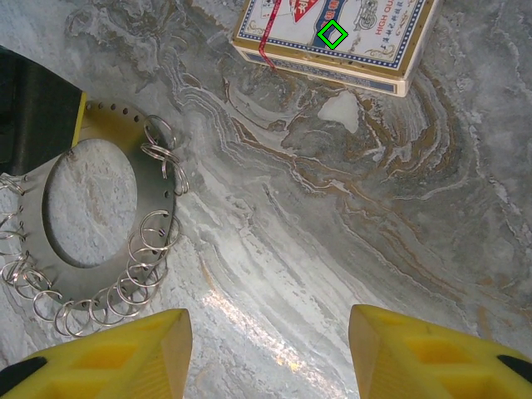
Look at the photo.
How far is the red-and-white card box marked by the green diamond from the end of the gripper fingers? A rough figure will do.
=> 125 mm.
